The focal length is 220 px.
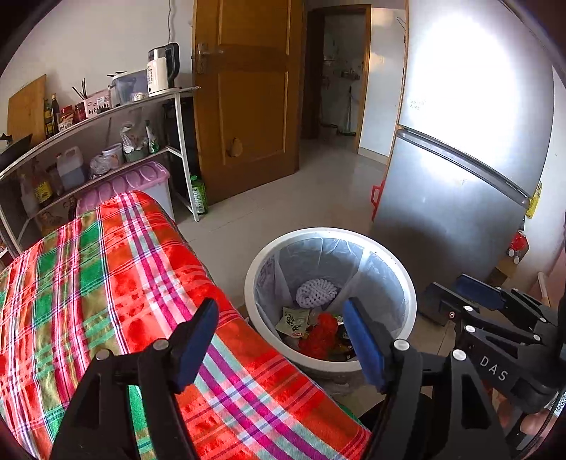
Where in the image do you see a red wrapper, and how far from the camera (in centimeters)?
(318, 336), 32.0 centimeters

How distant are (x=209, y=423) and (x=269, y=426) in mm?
44

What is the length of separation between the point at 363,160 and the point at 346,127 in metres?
1.405

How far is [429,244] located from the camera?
22.83 inches

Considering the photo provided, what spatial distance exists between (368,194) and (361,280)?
1331 mm

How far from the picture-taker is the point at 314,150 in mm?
2215

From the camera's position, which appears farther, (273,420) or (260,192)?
(260,192)

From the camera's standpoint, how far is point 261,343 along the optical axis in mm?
177

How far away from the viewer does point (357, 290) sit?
371mm

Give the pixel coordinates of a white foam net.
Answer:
(317, 292)

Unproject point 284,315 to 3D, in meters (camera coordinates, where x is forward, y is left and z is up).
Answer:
(0.384, -0.009, -0.132)

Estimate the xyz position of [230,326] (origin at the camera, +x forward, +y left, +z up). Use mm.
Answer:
(181, 44, -74)

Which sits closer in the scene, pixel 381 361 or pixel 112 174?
pixel 381 361

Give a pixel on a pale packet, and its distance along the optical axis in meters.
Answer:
(294, 320), 0.379 meters

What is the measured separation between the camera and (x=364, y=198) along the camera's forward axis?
1.456 meters

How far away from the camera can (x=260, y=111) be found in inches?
45.49

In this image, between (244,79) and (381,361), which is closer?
(381,361)

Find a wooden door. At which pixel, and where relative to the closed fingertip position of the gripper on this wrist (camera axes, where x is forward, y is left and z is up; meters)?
(248, 106), offset (0.948, 0.184, 0.829)

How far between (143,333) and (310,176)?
1.666m

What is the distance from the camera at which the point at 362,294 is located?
363mm

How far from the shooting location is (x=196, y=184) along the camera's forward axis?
3.539 feet

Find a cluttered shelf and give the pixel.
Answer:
[88,142]

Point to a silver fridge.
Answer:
[460, 170]
